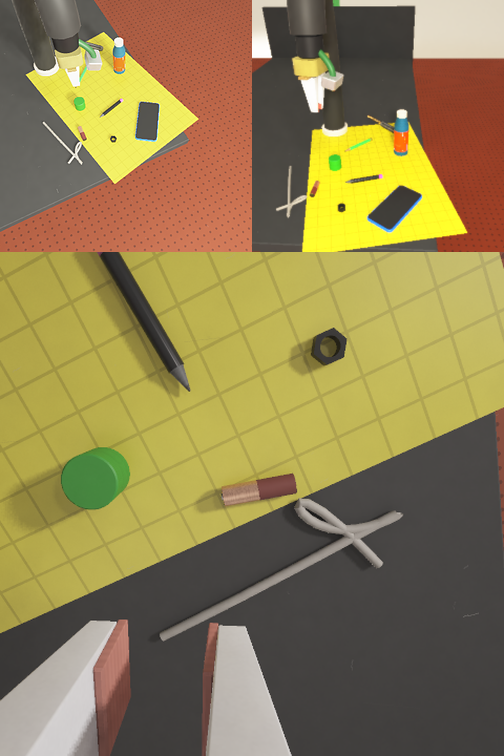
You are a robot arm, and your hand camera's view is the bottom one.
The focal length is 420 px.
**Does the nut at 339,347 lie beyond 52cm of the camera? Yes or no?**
No.

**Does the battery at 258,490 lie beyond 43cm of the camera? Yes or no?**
No.

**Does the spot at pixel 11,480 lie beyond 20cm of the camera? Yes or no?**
Yes.

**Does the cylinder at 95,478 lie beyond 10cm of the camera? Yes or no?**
Yes.

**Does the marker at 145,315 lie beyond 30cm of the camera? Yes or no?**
No.

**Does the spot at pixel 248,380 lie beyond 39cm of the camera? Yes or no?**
No.

